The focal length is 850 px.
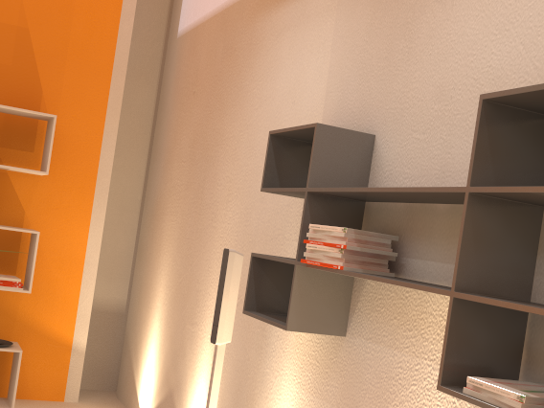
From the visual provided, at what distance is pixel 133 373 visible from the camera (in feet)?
20.3

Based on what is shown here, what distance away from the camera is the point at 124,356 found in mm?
6501

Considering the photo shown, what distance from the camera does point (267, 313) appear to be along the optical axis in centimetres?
362

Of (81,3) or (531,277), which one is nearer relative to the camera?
(531,277)

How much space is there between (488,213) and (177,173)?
3826 mm

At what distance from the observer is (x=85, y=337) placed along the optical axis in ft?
20.3

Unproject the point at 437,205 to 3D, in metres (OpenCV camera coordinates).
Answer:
(0.55, 0.01, 2.82)

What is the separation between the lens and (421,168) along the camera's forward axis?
2942 mm

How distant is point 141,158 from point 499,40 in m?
4.55

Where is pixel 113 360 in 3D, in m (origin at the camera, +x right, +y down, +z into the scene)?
(-1.27, 1.26, 6.78)

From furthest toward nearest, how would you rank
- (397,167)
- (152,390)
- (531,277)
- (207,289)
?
(152,390), (207,289), (397,167), (531,277)

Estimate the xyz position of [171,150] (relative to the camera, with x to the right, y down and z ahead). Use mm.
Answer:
(-715, -378, 6107)

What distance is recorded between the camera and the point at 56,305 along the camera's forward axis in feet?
20.1

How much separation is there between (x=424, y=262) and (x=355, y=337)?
1.67 ft

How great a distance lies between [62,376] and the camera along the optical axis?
20.1 ft

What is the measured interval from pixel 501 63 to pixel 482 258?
694 millimetres

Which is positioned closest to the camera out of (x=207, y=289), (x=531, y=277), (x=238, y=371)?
(x=531, y=277)

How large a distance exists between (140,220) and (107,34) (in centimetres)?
149

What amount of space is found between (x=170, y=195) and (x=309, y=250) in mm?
3045

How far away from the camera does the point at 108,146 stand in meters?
6.24

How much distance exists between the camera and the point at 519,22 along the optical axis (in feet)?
8.41

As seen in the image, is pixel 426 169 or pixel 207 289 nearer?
pixel 426 169

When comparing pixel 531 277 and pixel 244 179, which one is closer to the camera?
pixel 531 277
